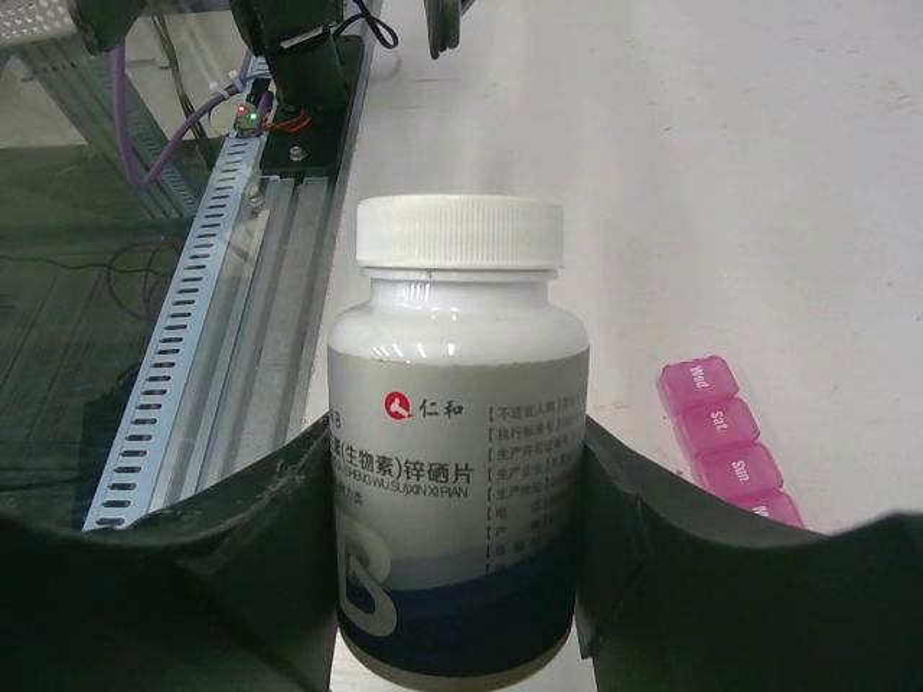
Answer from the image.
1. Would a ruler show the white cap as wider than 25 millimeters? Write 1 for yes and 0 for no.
0
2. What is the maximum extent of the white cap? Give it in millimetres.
36 millimeters.
